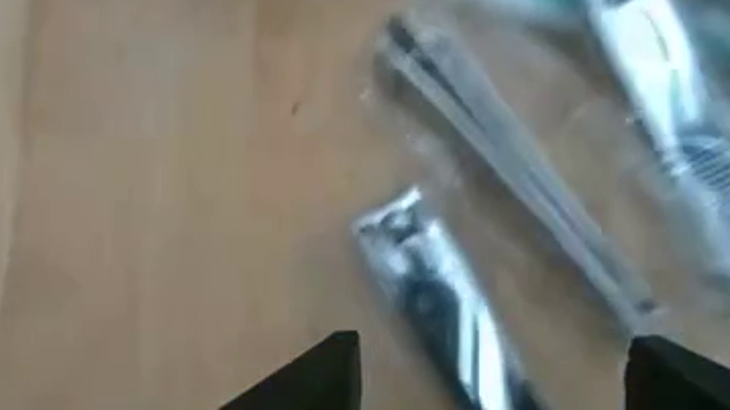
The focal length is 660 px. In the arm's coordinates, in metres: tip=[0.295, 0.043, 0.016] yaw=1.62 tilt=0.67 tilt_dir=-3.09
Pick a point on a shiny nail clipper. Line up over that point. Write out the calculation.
Shiny nail clipper: at (484, 386)
Spot straight below the gripper: (484, 363)
Offset right in the image ~ 0.000 m
Offset up in the image ~ -0.004 m
Image right, in the arm's axes = (cos(yaw), sin(yaw)) = (cos(1.62), sin(1.62)) = (-0.049, 0.999)
Image up, in the arm's axes = (-sin(yaw), cos(yaw)) = (-0.999, -0.049)
Move = offset right * image right + offset up * image up = 0.000 * (-0.049, 0.999) + (-0.004) * (-0.999, -0.049) = (0.004, 0.000) m
Goal = tip + move = (0.295, 0.043) + (0.004, 0.000) = (0.299, 0.043) m
Length of the move = sqrt(0.004**2 + 0.000**2) = 0.004 m
Lined up before the move (within 0.02 m)? 0.004 < 0.02, so yes
